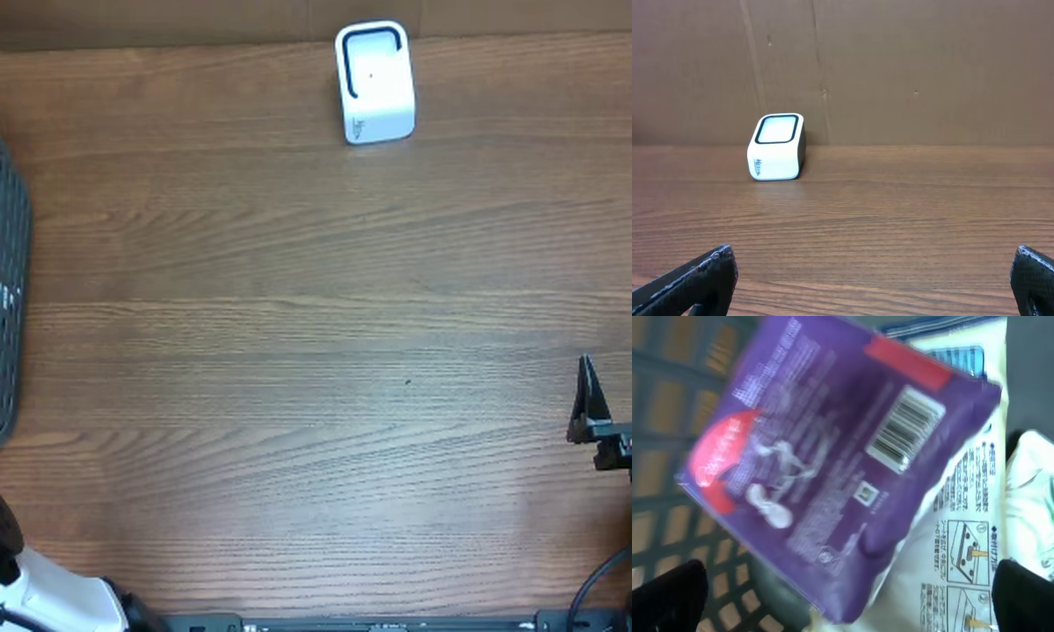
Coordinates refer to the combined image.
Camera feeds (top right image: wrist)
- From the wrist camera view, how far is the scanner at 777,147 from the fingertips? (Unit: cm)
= 43.6
